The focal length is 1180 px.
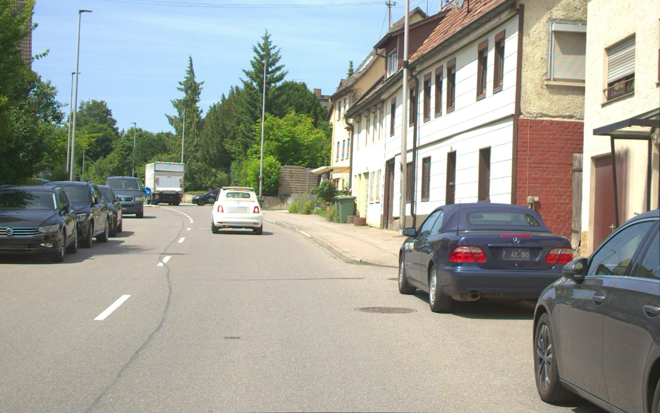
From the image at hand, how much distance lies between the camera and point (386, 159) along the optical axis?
43.6 meters

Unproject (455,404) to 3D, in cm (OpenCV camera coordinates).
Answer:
(91, 142, 834)

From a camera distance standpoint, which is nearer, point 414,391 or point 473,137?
point 414,391

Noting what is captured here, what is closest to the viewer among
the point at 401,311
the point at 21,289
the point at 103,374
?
the point at 103,374

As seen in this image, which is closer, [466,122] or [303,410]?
[303,410]

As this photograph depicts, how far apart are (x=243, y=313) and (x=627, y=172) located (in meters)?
8.24

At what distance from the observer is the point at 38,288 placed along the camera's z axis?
663 inches

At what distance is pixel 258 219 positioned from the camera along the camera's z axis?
37076 millimetres

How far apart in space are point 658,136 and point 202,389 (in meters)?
12.6

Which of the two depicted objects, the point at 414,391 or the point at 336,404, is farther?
the point at 414,391

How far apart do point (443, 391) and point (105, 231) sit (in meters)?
20.4

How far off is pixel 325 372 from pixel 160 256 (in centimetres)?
1507

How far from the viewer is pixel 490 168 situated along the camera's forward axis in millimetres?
27239

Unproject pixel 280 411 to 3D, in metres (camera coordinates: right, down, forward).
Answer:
(-0.33, 1.42, 8.04)

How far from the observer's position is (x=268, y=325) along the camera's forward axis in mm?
13108

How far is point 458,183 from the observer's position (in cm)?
3050

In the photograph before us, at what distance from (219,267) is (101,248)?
555 centimetres

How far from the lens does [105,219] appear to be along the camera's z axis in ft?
92.5

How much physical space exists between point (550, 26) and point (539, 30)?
26 cm

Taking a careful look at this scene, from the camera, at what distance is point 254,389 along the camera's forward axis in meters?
9.12

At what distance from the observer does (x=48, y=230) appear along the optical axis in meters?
22.0

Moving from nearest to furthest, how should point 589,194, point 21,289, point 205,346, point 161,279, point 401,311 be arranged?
point 205,346 → point 401,311 → point 21,289 → point 161,279 → point 589,194

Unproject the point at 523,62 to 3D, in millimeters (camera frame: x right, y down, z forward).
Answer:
(4135, -2937, 24939)
